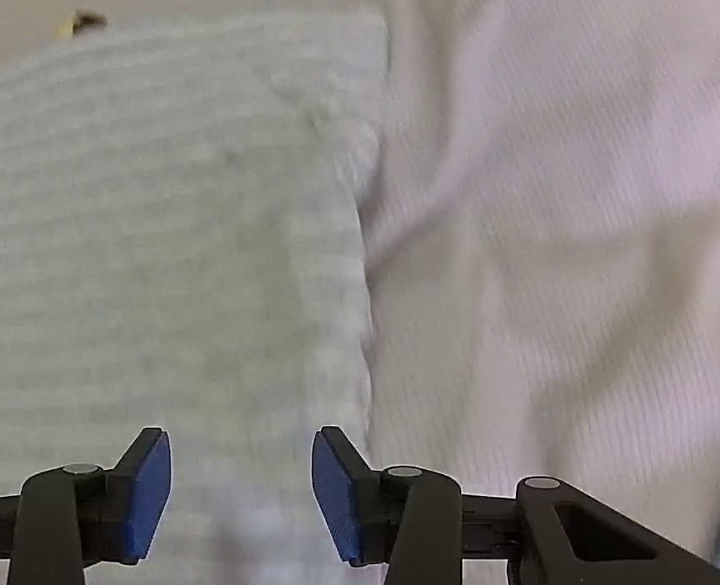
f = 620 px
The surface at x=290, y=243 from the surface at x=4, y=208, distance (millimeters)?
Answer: 125 mm
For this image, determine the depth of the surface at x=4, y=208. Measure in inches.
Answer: 9.1 in
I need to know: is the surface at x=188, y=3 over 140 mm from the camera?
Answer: Yes
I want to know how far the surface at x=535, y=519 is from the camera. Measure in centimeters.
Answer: 8.6 cm
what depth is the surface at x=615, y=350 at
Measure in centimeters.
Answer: 20.0 cm
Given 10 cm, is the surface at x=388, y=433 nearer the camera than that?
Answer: No
